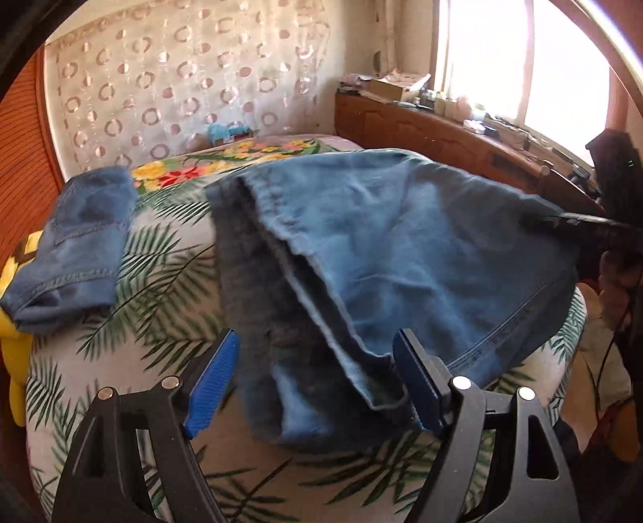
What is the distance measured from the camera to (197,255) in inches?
8.29

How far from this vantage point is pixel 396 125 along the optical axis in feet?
4.56

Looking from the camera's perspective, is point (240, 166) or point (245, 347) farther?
point (240, 166)

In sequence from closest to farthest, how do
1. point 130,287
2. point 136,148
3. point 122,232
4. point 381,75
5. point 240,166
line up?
point 130,287 < point 122,232 < point 240,166 < point 136,148 < point 381,75

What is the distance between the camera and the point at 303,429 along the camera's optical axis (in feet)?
0.30

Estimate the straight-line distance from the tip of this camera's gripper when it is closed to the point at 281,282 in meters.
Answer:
0.04

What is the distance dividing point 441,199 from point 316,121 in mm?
2065

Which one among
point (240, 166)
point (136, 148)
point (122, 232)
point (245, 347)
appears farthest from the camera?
point (136, 148)

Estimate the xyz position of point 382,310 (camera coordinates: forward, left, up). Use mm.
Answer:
(141, -39, -23)

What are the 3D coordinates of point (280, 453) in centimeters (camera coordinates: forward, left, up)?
(11.3, 2.0, -10.4)

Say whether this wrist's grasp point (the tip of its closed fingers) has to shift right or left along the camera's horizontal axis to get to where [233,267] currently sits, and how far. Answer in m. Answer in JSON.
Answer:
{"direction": "left", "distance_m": 0.057}

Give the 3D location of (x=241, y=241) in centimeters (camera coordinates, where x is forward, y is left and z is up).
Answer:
(17.3, 5.4, 2.1)

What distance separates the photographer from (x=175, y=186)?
30.5 cm

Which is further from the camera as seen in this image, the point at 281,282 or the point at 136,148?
the point at 136,148

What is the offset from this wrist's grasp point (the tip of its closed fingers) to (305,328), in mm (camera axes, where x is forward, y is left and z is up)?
(-1, 5, 5)

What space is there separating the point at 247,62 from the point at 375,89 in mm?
974

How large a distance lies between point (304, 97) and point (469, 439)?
2184 mm

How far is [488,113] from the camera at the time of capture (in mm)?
1039

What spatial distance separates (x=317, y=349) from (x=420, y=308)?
0.224 feet

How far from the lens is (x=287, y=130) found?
5.943 ft

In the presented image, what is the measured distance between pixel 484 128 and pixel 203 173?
1504mm

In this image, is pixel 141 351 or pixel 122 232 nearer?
pixel 141 351

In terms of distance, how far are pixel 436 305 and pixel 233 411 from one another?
0.14 m

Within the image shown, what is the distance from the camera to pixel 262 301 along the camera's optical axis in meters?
0.15

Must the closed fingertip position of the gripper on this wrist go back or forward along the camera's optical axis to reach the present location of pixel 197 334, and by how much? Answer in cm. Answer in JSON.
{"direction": "forward", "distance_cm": 2.9}

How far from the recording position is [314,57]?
4.707ft

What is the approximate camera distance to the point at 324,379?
0.11 metres
